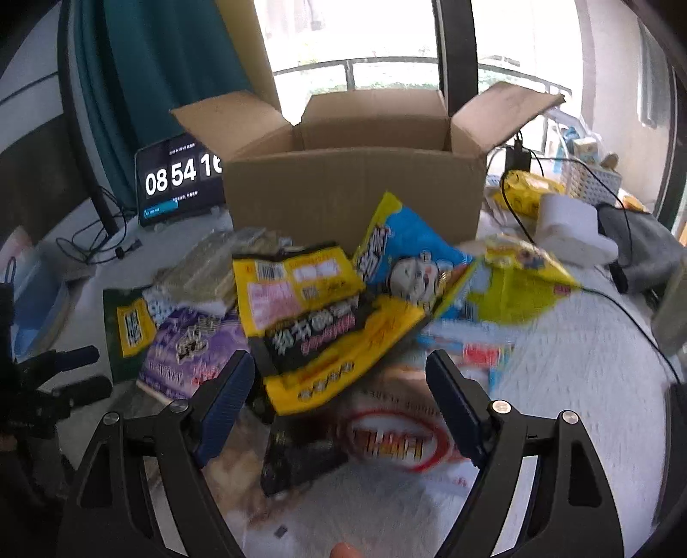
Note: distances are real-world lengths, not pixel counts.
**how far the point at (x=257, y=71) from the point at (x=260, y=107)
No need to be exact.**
Roughly 8 centimetres.

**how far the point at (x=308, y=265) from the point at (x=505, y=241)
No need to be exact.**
Roughly 17 centimetres.

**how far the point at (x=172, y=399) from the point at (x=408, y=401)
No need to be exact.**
Roughly 15 centimetres.

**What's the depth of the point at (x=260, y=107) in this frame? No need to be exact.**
Roughly 36 centimetres.

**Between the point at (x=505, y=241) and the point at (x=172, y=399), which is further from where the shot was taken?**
The point at (x=505, y=241).

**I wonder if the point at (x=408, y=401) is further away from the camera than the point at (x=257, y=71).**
No.

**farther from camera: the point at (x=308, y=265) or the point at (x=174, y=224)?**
The point at (x=174, y=224).

